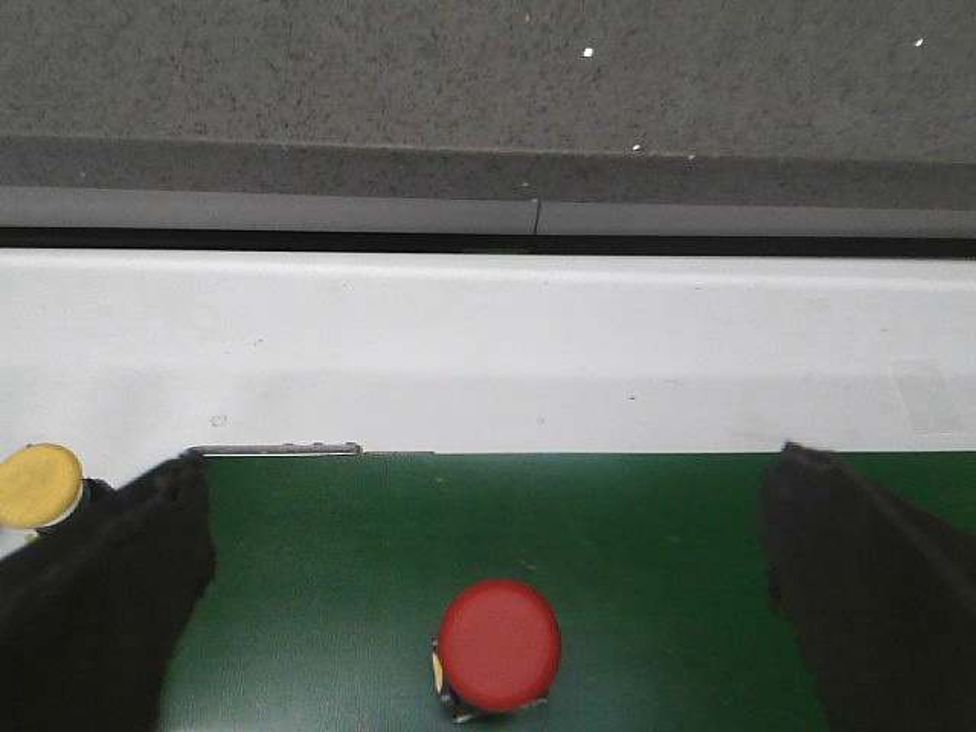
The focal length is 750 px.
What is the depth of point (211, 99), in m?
0.409
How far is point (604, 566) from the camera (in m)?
0.314
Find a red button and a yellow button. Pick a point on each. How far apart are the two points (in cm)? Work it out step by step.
Red button: pixel (499, 629), depth ≈ 24.1 cm
Yellow button: pixel (41, 473), depth ≈ 32.1 cm
Difference across the image ≈ 19.7 cm
Depth difference = 32.1 − 24.1 = 8.0 cm
Distance = √(difference across the image² + depth difference²) = √(19.7² + 8.0²) = 21.3 cm
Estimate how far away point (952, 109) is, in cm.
42.6
